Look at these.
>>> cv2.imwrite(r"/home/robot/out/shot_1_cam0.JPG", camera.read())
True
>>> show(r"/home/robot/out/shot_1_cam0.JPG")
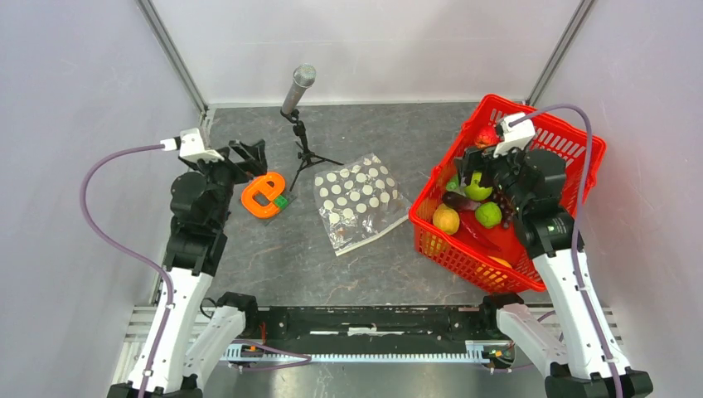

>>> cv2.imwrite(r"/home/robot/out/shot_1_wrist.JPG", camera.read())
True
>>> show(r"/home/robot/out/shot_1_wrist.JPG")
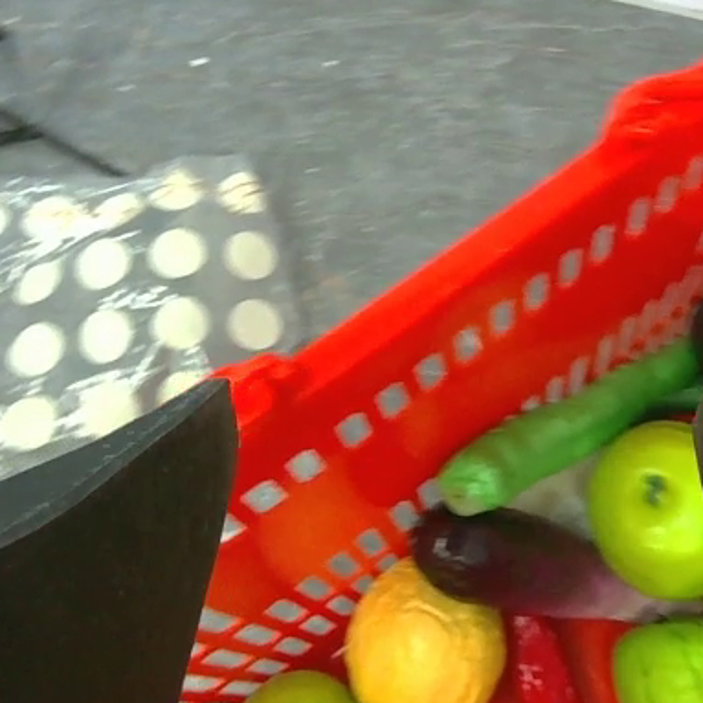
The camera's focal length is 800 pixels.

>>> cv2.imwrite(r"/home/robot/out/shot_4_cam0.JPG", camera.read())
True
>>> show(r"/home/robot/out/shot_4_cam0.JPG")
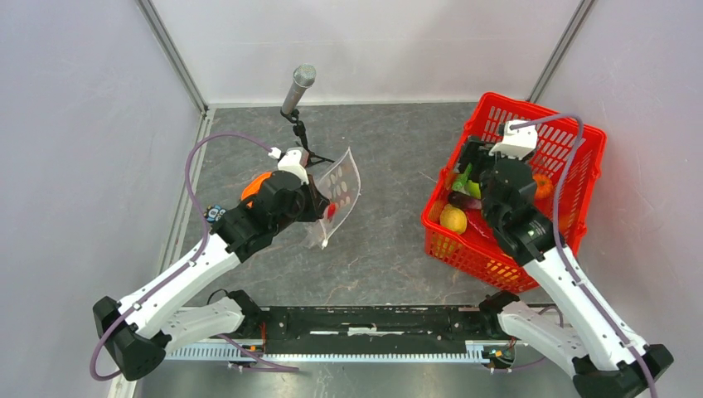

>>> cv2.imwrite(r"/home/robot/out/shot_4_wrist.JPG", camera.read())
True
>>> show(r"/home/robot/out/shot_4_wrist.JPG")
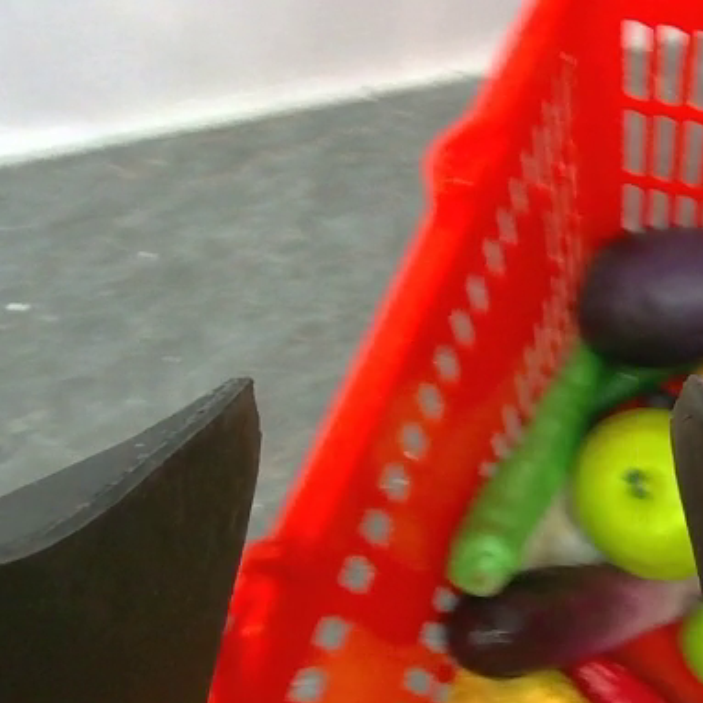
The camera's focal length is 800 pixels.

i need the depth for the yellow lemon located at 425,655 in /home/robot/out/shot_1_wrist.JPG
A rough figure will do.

Close to 34 cm.

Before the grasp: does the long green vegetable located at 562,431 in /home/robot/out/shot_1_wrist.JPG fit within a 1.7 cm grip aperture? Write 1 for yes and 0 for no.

0

